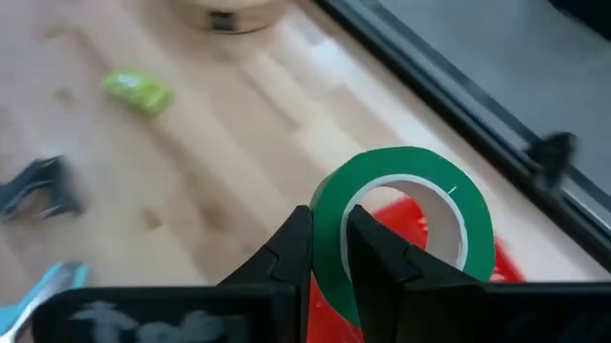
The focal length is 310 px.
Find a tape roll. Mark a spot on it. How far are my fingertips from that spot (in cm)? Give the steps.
Where the fingertips would meet: pixel (333, 223), depth ≈ 10.9 cm
Tape roll: pixel (220, 15), depth ≈ 30.6 cm
Ahead = object depth − fingertip depth = 30.6 − 10.9 = 19.7 cm
Right of the fingertips ≈ -9.3 cm
Down from the fingertips ≈ -17.2 cm
Total distance = √(ahead² + right² + down²) = √(19.7² + (-9.3)² + (-17.2)²) = 27.8 cm
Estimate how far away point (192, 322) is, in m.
0.03
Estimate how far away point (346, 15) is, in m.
0.34
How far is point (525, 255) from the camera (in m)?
0.27
